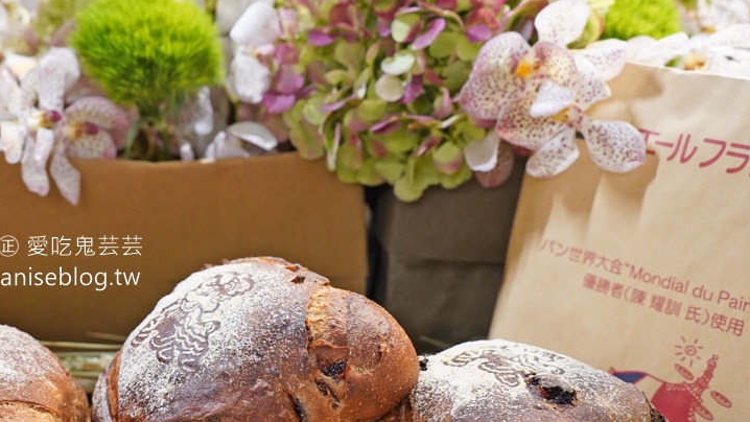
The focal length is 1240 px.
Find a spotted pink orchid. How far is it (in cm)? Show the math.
Location: (546, 98)
Edges: (487, 42), (626, 171)
Size in pixels = sqrt((626 - 487)**2 + (171 - 42)**2) = 190 px
Real size ~ 10.0 cm
Depth = focal length * real size / size in pixels = 1240 * 10.0 / 190 = 65.3 cm
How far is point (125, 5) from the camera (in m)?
0.665
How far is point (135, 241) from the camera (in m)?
0.709
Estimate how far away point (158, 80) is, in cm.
66.7
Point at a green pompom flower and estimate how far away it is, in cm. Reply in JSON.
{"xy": [150, 60], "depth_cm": 65.5}
